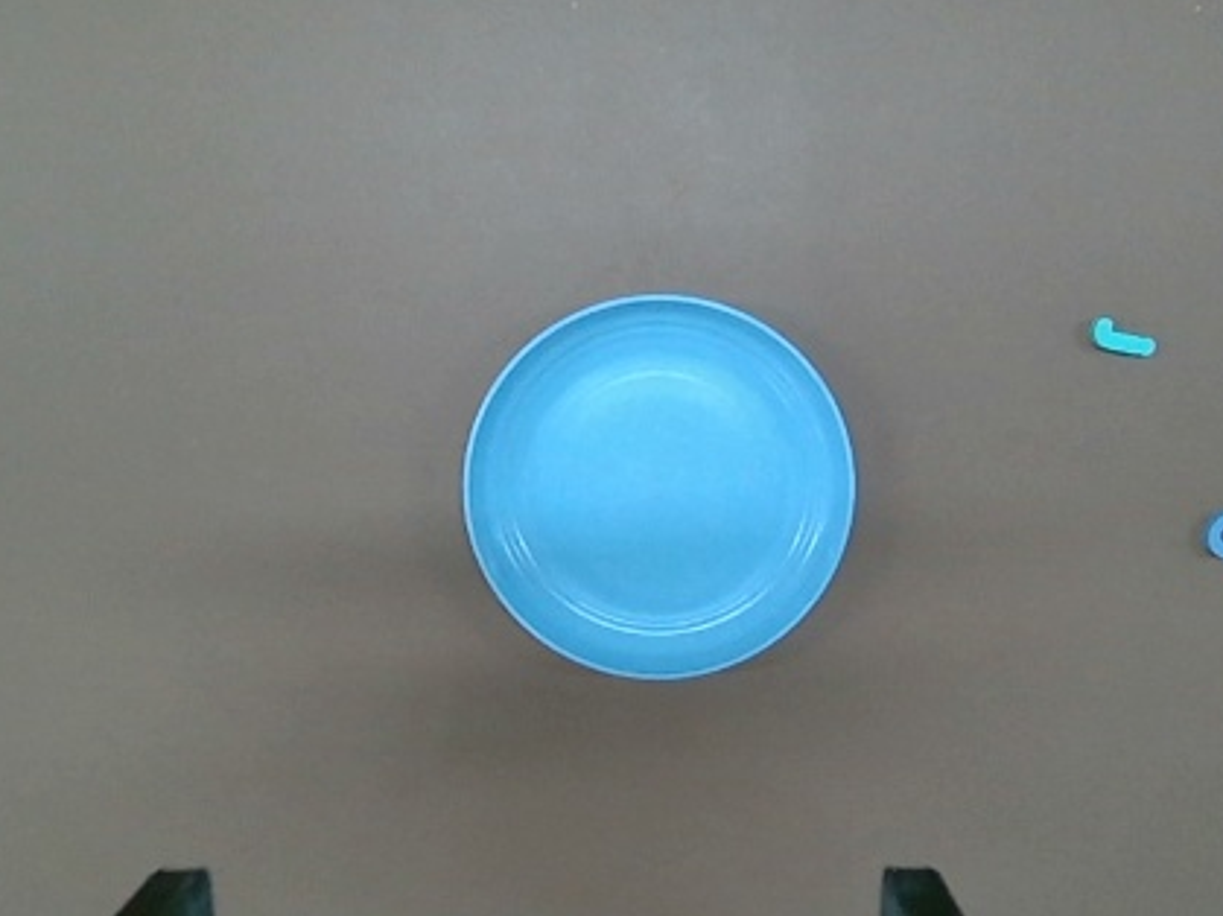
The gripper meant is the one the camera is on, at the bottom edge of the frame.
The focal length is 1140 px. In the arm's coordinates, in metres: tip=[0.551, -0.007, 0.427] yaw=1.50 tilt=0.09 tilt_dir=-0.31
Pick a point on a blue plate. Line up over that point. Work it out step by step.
Blue plate: pixel (661, 453)
Going straight down, the gripper lands at: (620, 437)
Gap right in the image ≈ 0.021 m
Gap up in the image ≈ -0.009 m
Image right, in the arm's axes = (cos(yaw), sin(yaw)) = (cos(1.50), sin(1.50)) = (0.071, 0.997)
Image up, in the arm's axes = (-sin(yaw), cos(yaw)) = (-0.997, 0.071)
Move = gap right × image right + gap up × image up = 0.021 × (0.071, 0.997) + (-0.009) × (-0.997, 0.071) = (0.010, 0.020) m
Goal = tip + move = (0.551, -0.007) + (0.010, 0.020) = (0.561, 0.013) m
Distance to move = √(0.010² + 0.020²) = 0.022 m
Lined up already (within 0.02 m)? 0.022 ≥ 0.02, so no
